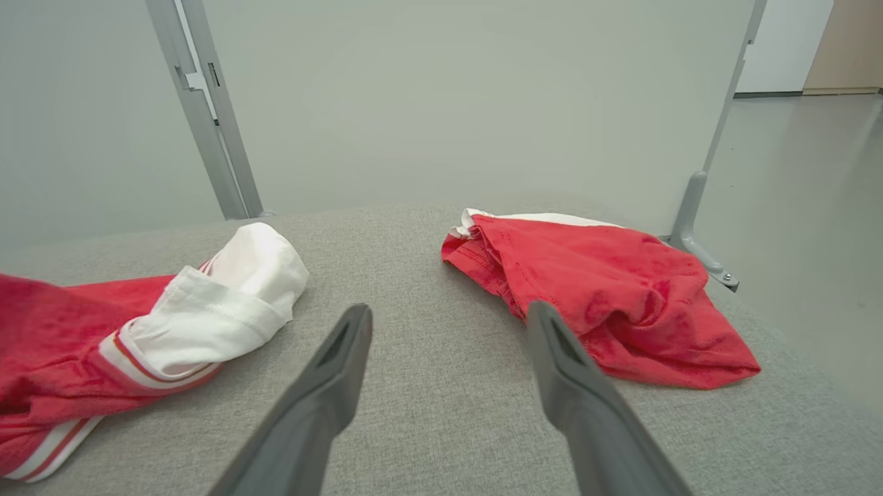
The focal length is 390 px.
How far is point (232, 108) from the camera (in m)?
0.655
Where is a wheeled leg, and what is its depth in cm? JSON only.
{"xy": [698, 185], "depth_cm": 88.2}
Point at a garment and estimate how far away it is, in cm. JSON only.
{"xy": [52, 357], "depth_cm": 20.0}
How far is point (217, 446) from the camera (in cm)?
19.9
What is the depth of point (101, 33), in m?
0.555
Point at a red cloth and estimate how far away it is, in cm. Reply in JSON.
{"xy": [620, 282], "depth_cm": 21.6}
